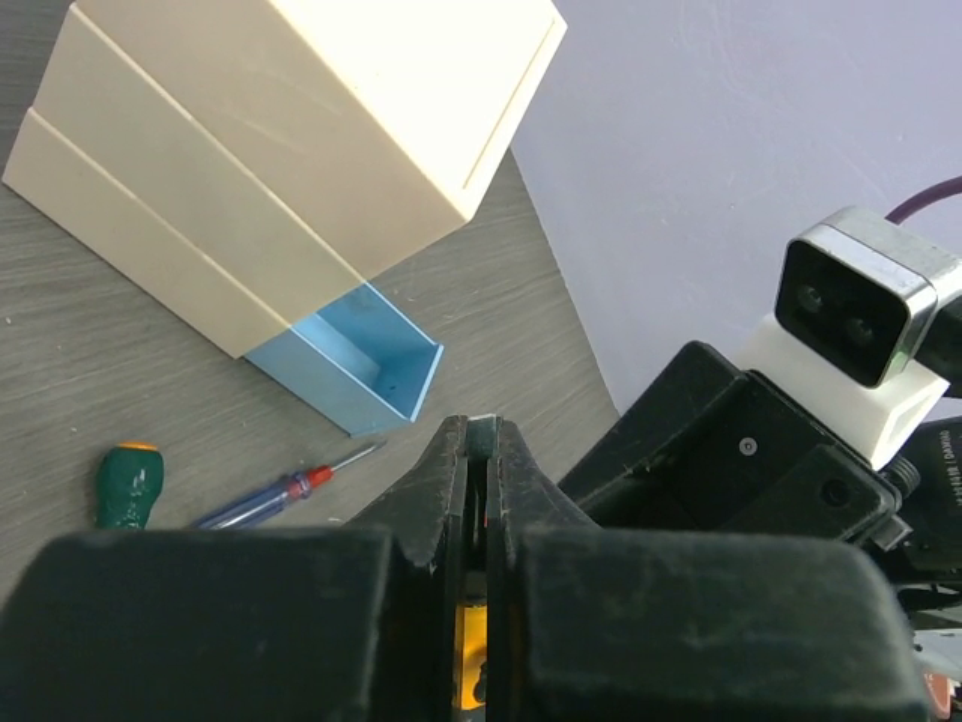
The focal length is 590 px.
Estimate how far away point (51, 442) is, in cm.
32.9
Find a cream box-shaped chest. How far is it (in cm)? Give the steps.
Location: (302, 136)
Edges: (49, 61), (467, 222)
Span in pixels = sqrt((467 - 49)^2 + (222 - 61)^2) = 448 px
Physical span: about 20.3 cm
Depth = focal length * physical span / span in pixels = 590 * 20.3 / 448 = 26.7 cm
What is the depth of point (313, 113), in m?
0.246
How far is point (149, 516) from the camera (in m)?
0.355
